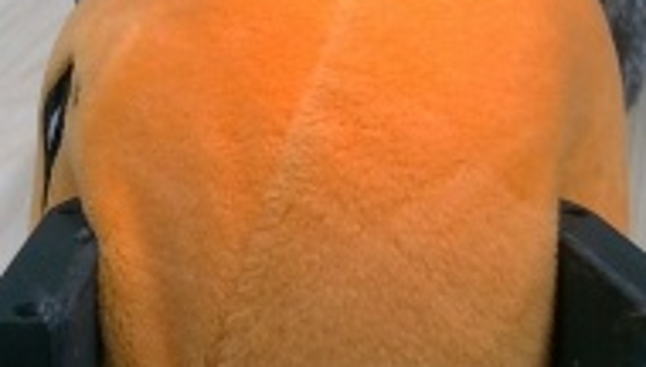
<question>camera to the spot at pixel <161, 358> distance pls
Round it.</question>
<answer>7 centimeters.</answer>
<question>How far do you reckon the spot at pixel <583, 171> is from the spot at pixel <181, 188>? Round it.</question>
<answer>5 centimeters.</answer>
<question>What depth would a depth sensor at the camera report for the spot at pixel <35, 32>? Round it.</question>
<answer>28 centimeters.</answer>
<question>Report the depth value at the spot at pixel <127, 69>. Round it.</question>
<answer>8 centimeters.</answer>
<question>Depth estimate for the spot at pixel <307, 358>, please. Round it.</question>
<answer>7 centimeters.</answer>
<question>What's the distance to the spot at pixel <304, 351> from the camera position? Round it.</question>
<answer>7 centimeters.</answer>
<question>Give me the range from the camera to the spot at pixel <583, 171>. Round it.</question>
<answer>10 centimeters.</answer>
